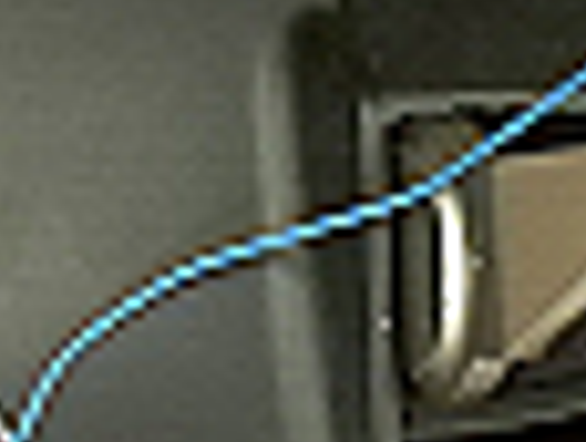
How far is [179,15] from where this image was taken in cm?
42.1

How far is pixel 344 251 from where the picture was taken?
1.354 feet

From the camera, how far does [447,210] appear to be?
35.6 centimetres

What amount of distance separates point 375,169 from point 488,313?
0.276ft

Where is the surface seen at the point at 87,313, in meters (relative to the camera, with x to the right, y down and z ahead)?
(-0.083, 0.038, 0.407)

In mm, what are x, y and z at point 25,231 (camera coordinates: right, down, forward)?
(-109, 4, 410)

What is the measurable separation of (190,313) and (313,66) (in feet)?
0.402

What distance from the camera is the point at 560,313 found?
1.005 ft

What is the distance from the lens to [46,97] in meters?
0.412

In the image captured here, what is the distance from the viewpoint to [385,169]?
39.2 cm

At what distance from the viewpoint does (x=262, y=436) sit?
420mm

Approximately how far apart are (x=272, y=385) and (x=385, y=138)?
120 millimetres

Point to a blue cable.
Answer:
(354, 221)

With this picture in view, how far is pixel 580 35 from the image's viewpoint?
1.643ft

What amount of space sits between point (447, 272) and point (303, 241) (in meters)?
0.079
